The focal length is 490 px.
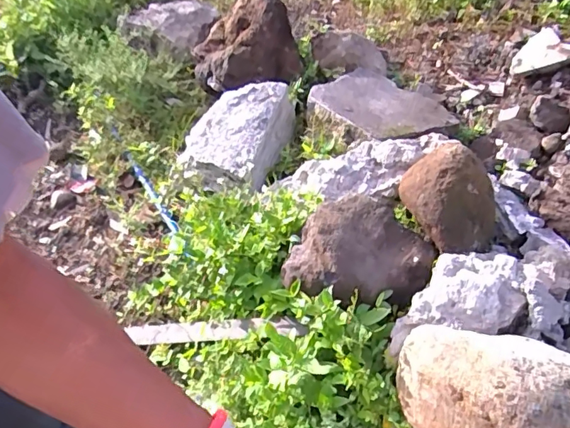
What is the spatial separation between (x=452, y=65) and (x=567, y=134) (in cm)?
58.0

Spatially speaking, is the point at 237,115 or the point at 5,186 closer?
the point at 5,186

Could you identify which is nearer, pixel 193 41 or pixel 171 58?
pixel 171 58

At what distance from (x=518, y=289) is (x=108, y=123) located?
144.8 cm

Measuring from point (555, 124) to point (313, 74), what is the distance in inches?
31.26

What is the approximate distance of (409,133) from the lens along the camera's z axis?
133.2 cm

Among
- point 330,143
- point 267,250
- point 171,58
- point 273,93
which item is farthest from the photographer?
point 171,58

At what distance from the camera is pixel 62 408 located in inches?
13.55

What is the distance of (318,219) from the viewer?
1.019 m

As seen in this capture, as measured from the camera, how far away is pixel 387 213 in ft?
3.512

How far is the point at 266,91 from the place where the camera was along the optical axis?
1.486 m

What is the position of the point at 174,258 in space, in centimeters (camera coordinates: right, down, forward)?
(-28.0, 11.4, 128.6)

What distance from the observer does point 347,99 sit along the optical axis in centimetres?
147.5

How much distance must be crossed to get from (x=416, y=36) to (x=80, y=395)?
1.941 m

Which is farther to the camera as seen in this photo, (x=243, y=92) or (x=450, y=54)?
(x=450, y=54)

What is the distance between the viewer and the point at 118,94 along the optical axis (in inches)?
70.62

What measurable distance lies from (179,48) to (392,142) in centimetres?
103.8

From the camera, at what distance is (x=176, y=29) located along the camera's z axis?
1989 millimetres

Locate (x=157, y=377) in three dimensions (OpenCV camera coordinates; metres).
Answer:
(-0.093, 0.120, 0.367)

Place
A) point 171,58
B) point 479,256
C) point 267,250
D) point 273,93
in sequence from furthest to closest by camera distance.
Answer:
point 171,58 > point 273,93 > point 267,250 > point 479,256

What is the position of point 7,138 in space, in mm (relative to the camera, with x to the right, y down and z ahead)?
(-169, -46, 320)

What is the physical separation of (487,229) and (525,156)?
0.413 metres

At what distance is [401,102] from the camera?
149.5 cm
